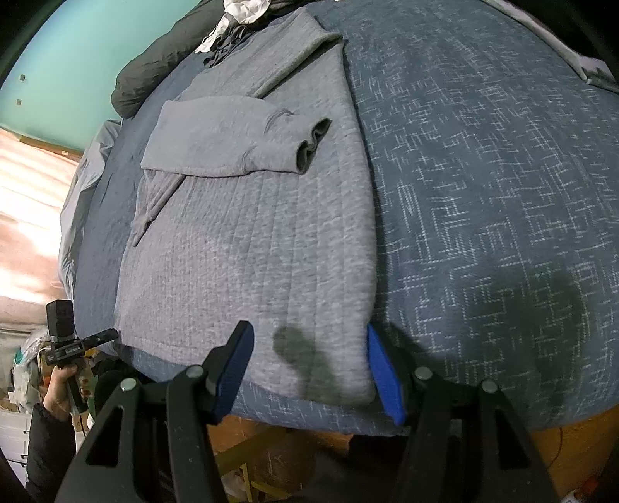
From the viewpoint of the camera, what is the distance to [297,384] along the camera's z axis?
14.2 centimetres

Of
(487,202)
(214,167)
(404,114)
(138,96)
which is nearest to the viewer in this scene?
(487,202)

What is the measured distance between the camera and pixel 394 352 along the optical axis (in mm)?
92

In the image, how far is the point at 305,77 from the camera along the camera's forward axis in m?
0.232

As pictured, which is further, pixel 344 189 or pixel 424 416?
pixel 344 189

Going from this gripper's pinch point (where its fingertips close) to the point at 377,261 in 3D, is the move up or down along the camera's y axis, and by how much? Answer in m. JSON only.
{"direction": "up", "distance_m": 0.039}

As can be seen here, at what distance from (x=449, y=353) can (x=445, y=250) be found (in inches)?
2.41

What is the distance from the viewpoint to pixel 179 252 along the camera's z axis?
26.5 cm

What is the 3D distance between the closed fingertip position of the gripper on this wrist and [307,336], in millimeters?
23

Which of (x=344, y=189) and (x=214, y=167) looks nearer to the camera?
(x=344, y=189)

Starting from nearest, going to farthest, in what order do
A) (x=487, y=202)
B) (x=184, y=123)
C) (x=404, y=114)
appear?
(x=487, y=202) < (x=404, y=114) < (x=184, y=123)

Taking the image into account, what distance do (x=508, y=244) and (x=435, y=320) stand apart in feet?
0.214

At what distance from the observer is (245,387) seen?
0.603ft

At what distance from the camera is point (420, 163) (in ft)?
0.478

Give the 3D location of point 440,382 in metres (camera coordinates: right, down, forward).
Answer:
(0.047, 0.042, 0.068)

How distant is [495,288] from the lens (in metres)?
0.104

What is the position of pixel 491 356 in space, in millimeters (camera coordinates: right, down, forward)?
(103, 51, 97)

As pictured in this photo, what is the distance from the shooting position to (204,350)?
204 mm

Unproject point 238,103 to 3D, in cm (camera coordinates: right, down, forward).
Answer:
(-9.7, -22.6, 26.7)

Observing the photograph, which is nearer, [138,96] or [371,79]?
[371,79]

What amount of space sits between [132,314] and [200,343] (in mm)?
212

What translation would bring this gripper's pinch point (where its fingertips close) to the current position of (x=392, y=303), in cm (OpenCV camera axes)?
(5.0, -1.3, 0.9)

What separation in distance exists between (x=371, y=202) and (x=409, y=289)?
64 mm

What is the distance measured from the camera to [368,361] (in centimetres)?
12.3

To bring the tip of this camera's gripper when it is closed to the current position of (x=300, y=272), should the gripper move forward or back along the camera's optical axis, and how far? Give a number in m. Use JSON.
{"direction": "forward", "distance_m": 0.039}

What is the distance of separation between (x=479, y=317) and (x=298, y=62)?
0.344m

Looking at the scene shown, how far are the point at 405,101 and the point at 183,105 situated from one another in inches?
18.12
